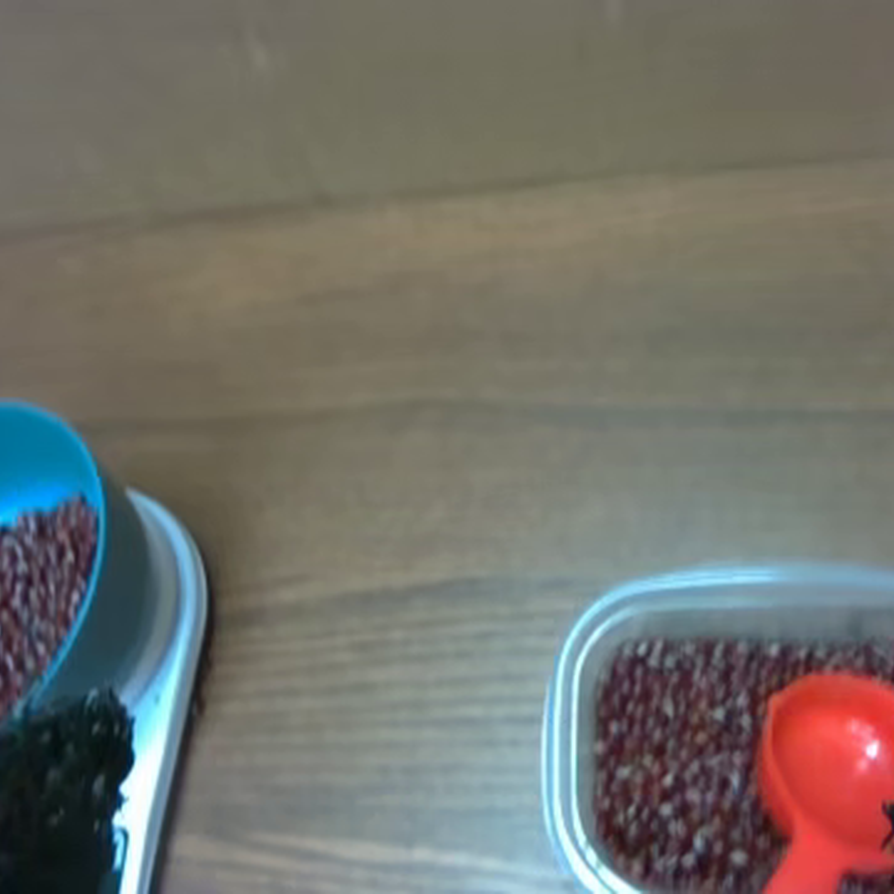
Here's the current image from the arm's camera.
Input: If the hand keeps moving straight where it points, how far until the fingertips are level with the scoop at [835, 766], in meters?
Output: 0.141
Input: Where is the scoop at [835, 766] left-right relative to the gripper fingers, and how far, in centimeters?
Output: right by 10.9
